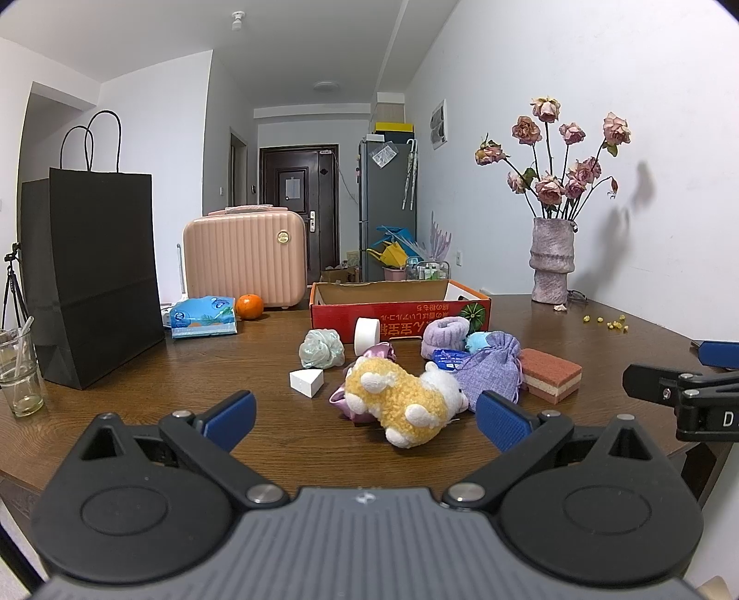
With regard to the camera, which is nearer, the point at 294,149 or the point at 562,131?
the point at 562,131

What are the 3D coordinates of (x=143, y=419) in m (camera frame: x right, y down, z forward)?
(-0.261, 0.129, 0.327)

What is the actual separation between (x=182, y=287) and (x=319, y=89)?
2871mm

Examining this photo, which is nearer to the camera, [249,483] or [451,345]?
[249,483]

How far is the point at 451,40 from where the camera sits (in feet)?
6.087

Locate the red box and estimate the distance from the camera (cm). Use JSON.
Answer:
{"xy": [400, 313], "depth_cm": 58.3}

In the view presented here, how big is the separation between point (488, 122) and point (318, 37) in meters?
1.900

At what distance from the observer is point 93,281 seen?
40.0cm

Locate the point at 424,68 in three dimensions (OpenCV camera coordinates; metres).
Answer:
(0.528, -2.216, 2.595)

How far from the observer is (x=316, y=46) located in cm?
249.5

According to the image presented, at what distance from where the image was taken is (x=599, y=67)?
0.687 meters

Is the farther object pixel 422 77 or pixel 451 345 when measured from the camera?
pixel 422 77

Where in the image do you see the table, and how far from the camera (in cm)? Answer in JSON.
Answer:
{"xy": [231, 369], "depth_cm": 47.6}

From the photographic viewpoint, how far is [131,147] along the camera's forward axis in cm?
239.7

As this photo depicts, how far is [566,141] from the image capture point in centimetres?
65.1

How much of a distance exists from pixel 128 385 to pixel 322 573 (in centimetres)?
50.1

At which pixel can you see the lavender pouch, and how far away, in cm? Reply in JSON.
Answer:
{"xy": [490, 374], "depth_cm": 36.9}

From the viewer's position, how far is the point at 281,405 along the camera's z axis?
38.6cm

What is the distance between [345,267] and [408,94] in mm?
2540

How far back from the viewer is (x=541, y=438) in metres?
0.079
